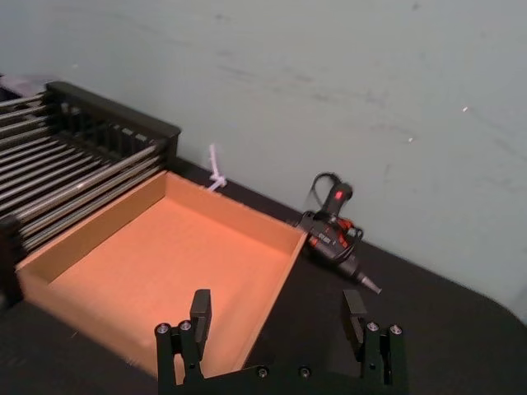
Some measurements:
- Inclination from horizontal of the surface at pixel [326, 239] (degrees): 33
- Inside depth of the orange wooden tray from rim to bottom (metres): 0.037
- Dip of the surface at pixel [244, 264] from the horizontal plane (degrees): 1
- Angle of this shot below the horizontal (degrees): 34
